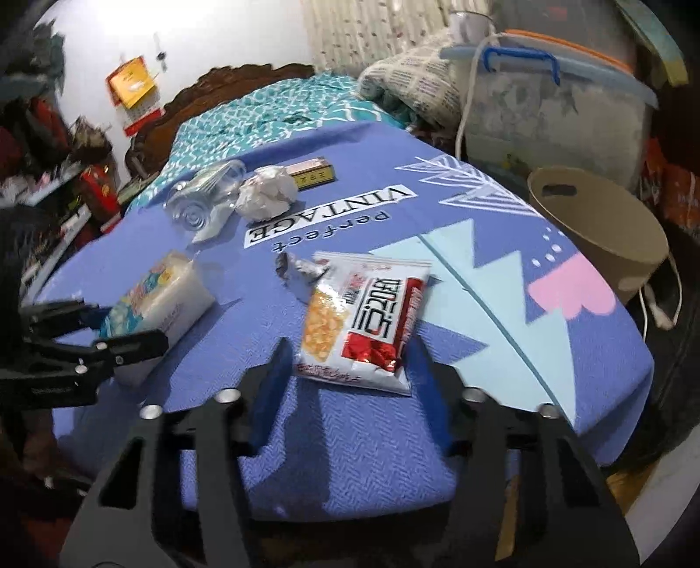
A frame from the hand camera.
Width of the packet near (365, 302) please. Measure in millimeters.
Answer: Around 52 mm
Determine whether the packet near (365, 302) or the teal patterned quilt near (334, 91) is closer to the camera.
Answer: The packet
